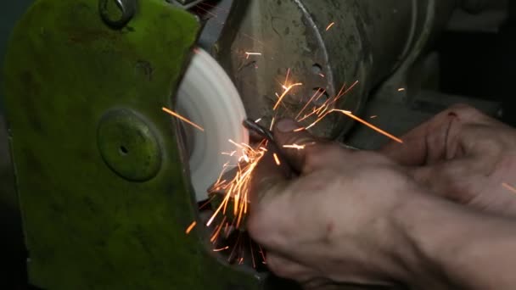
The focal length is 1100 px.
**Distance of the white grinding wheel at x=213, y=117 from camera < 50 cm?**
no

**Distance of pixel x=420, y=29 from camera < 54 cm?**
no

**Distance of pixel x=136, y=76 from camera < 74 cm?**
no

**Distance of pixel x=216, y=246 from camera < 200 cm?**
yes

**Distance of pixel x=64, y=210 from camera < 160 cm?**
yes

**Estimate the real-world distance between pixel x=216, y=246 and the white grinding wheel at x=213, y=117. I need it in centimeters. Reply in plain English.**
approx 12.0 cm

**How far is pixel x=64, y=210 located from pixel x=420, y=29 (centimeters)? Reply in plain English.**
Looks like 48.1 cm.

